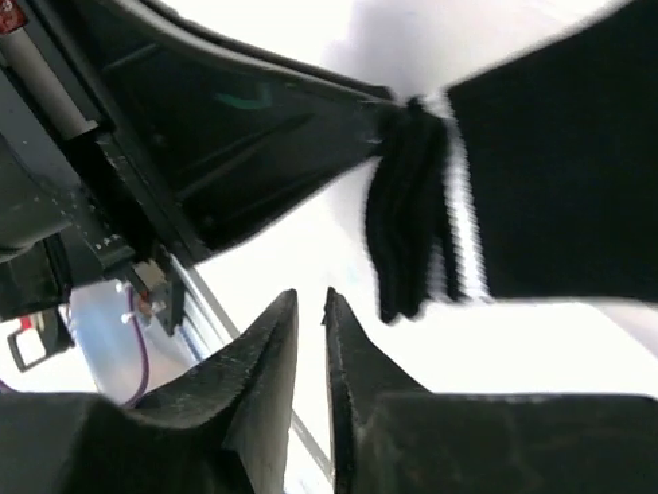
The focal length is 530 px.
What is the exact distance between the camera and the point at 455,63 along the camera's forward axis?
167 millimetres

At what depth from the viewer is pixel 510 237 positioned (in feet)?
0.529

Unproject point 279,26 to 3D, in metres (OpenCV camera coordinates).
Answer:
(-0.022, -0.099, 0.235)

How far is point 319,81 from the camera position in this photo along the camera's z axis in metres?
0.164

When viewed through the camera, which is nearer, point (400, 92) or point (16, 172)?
point (16, 172)

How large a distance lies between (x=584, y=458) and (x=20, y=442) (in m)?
0.035

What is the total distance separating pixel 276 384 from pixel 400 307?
93 millimetres

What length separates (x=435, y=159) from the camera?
17.5 cm

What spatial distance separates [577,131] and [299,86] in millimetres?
80

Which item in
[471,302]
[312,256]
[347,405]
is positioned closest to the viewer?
[347,405]

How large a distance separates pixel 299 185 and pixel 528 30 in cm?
8.2

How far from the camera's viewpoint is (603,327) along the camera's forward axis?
15.2cm

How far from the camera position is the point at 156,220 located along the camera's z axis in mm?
156

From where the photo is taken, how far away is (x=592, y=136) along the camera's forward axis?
0.132 metres

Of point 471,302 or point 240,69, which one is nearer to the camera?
point 240,69

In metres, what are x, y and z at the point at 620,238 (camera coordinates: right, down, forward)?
(0.075, -0.002, 0.135)

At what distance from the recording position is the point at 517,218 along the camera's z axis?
0.517 feet

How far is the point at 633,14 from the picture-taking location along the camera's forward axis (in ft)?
0.392

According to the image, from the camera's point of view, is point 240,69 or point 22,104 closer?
point 22,104

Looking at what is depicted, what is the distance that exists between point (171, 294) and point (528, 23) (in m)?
0.362

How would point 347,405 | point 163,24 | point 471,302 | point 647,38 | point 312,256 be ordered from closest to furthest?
point 347,405 < point 647,38 < point 163,24 < point 471,302 < point 312,256

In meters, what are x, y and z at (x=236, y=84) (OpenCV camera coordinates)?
(-0.027, -0.048, 0.155)

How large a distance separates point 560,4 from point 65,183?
0.139 m
